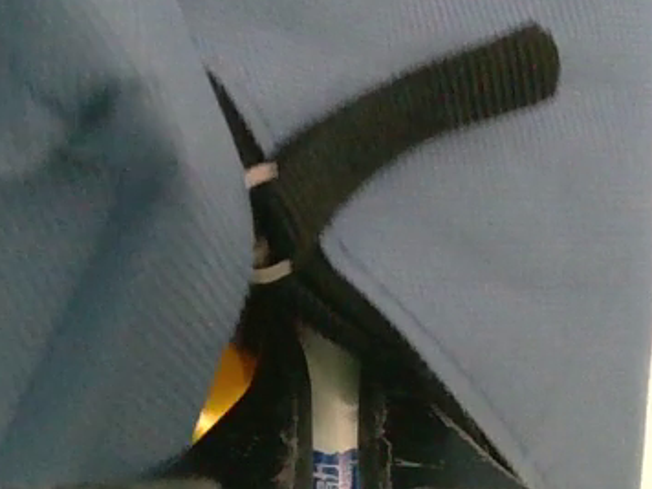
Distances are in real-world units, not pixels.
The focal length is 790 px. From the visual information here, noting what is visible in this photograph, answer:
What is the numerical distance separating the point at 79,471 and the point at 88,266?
2.5 cm

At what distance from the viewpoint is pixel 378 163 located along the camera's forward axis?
0.110m

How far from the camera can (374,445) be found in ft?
0.291

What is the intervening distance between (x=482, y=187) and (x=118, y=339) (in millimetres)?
60

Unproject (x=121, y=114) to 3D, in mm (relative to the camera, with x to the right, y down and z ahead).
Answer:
(-22, -14, 86)

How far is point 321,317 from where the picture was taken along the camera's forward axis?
10.7 cm

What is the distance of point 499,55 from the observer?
0.120 metres

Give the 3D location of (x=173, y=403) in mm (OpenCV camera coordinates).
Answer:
(-18, 19, 95)

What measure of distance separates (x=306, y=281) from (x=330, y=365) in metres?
0.017

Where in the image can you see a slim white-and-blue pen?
[332,488]

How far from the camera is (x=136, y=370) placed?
9.3cm

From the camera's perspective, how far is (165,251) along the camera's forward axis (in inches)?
3.51

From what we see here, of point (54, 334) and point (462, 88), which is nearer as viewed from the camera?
point (54, 334)

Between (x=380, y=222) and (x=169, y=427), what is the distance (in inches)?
1.54

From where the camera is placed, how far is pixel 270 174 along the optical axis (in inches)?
3.94

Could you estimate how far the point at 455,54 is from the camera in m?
0.119
